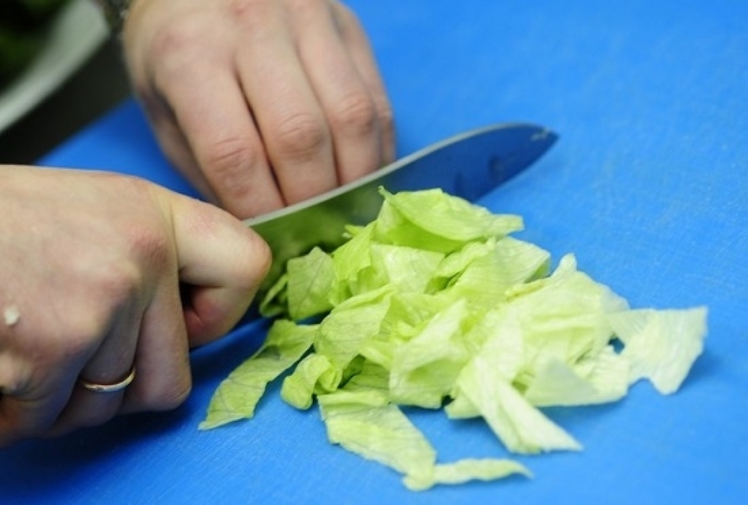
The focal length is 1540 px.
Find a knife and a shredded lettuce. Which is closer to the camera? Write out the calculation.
Knife: pixel (408, 173), depth ≈ 66.7 cm
Shredded lettuce: pixel (449, 340), depth ≈ 57.5 cm
Compare the depths: 57.5 < 66.7
Closer: shredded lettuce
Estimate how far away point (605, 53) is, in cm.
77.2
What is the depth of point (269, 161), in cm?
67.7
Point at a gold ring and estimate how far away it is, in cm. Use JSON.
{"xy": [108, 385], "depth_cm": 58.7}
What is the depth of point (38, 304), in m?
0.552
